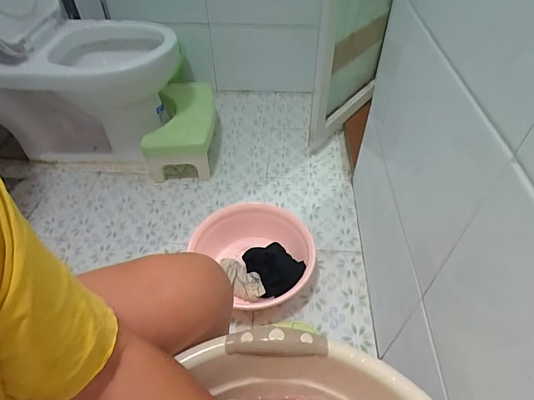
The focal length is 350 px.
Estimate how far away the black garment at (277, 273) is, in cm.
88.3
